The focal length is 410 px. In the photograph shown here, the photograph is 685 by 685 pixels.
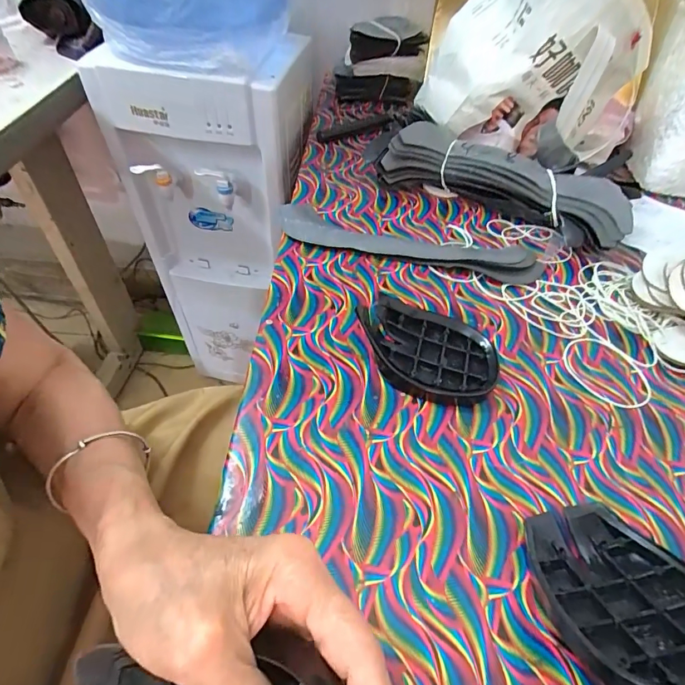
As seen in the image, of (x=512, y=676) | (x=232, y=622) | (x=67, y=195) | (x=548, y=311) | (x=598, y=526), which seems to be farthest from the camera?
(x=67, y=195)

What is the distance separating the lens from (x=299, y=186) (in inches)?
22.66

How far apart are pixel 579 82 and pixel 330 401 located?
0.49 meters

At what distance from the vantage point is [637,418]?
0.37m

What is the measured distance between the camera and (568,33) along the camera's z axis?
489 millimetres

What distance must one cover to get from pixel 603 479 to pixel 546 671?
148 millimetres

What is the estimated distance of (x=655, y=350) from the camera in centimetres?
42.0

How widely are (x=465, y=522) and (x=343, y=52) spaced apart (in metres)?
0.83

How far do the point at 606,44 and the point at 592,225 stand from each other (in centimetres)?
20.2

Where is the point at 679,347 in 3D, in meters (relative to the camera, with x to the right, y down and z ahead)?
(0.340, 0.005, 0.417)

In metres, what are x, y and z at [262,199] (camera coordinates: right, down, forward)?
(-0.140, -0.251, 0.724)

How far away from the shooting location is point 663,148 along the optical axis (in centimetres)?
60.5

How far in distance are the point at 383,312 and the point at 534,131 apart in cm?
38.2

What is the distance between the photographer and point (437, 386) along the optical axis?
0.36 metres

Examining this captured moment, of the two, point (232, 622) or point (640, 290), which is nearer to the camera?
point (232, 622)

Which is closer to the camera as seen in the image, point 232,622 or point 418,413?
point 232,622

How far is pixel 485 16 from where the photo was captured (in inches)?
21.60

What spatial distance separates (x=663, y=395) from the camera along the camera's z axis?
387mm

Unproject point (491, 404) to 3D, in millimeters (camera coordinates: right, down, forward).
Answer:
(131, 55, 363)

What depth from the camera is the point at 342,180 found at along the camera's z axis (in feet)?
1.93

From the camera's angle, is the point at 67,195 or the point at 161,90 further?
the point at 67,195

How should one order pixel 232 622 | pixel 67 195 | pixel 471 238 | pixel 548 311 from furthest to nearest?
1. pixel 67 195
2. pixel 471 238
3. pixel 548 311
4. pixel 232 622

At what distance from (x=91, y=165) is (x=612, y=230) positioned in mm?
1122
